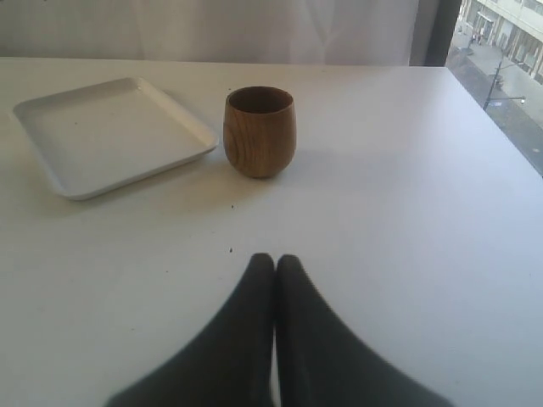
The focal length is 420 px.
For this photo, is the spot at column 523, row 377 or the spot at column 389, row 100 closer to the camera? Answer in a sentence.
The spot at column 523, row 377 is the nearer one.
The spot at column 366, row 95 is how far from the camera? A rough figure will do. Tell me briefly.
About 654mm.
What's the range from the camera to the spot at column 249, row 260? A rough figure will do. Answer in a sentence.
I'd say 333mm.
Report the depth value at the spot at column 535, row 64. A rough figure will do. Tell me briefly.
About 818mm.
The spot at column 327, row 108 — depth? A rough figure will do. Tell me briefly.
Approximately 617mm.
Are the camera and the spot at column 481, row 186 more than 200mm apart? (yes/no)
yes
